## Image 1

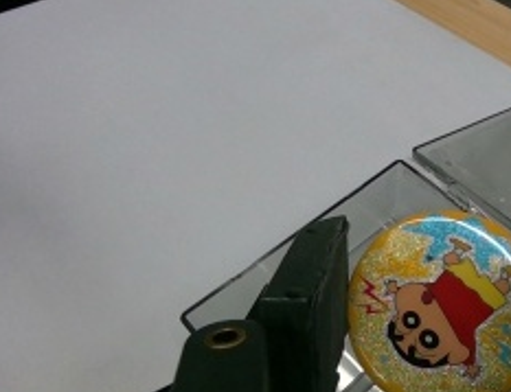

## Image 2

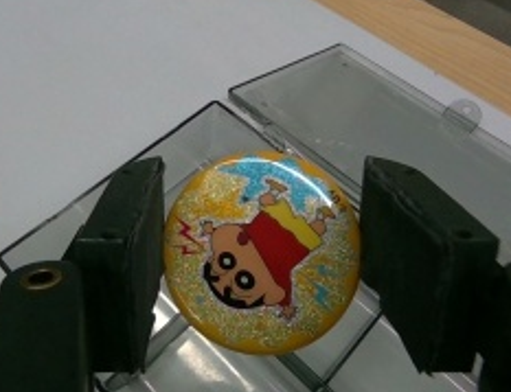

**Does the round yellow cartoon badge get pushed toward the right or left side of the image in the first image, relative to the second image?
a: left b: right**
b

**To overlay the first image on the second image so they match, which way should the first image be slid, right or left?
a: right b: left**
b

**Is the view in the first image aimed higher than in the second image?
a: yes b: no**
a

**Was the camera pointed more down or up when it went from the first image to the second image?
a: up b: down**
b

